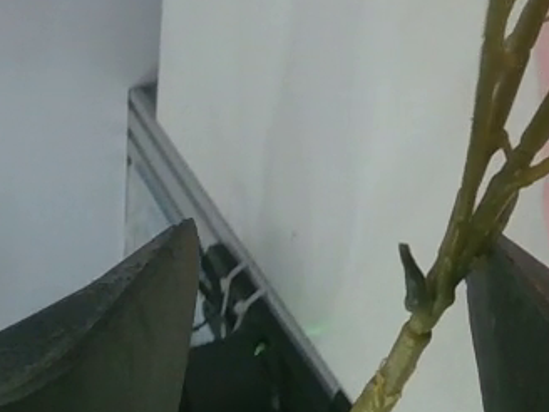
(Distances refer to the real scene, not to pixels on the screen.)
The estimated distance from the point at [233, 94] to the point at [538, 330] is 37.9 cm.
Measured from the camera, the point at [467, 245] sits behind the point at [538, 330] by 3.3 cm.
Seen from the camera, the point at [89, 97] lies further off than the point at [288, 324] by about 21.4 cm.
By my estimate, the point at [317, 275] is 39.4 cm from the camera.
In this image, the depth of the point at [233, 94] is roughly 45.8 cm.
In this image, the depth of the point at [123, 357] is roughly 9.7 cm.
